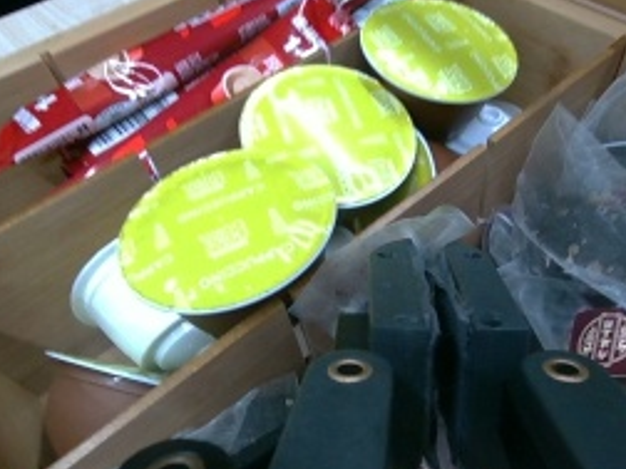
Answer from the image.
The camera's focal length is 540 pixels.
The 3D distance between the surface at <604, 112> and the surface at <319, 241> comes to 3.8 in.
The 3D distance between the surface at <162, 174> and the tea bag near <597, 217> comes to 4.8 in.
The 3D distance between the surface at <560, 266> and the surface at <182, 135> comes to 4.4 in.
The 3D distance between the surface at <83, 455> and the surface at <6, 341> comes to 3.1 in.
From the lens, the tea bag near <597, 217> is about 5.0 in away.
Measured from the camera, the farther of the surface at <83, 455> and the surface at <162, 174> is the surface at <162, 174>.
